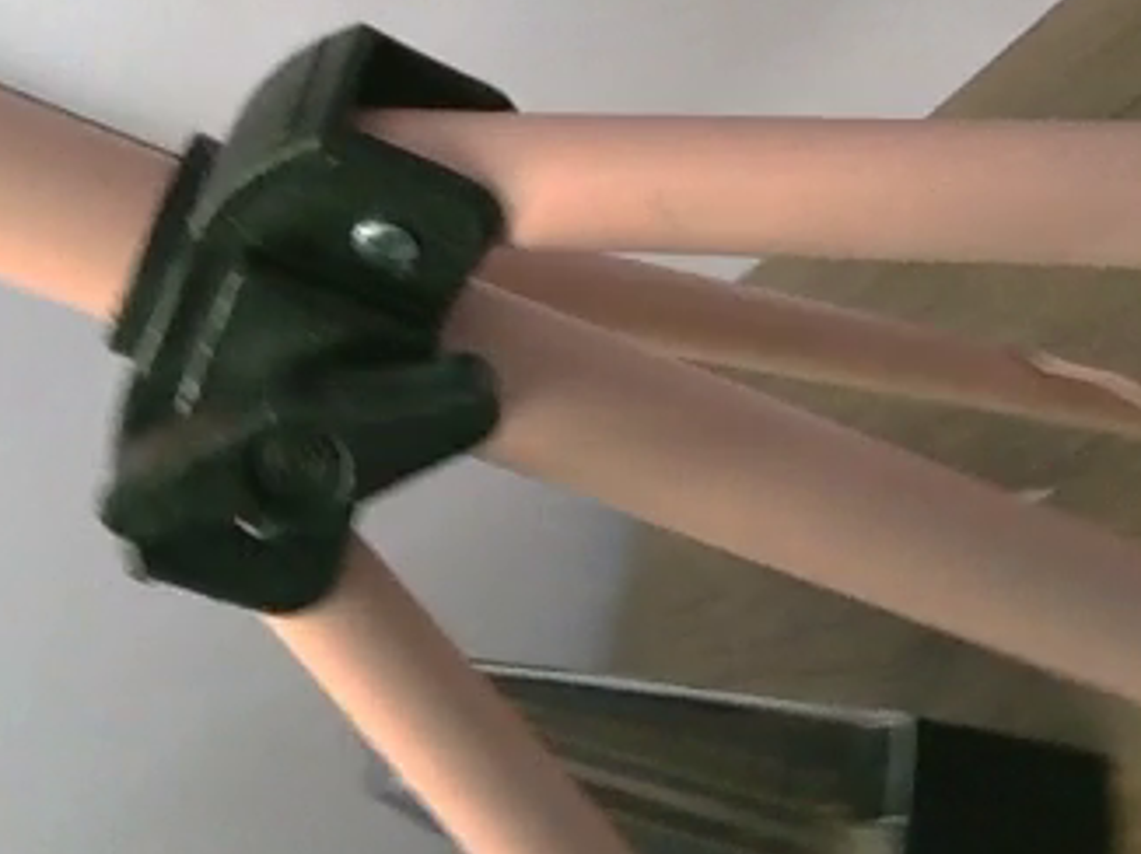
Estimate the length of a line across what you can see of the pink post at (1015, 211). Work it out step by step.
Actual size ≈ 1.2 cm
Opposite edges: (1015, 263), (1017, 123)
Size in pixels = √((1017 - 1015)² + (263 - 123)²) = 140 px
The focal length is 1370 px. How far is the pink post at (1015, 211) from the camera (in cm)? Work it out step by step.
Depth = focal length · actual size / size in pixels = 1370 · 1.2 / 140 = 11.7 cm
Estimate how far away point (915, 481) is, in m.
0.155
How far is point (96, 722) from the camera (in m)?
0.752
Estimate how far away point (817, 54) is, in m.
0.672
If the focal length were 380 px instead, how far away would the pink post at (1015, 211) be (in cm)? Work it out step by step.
Depth = focal length · actual size / size in pixels = 380 · 1.2 / 140 = 3.3 cm
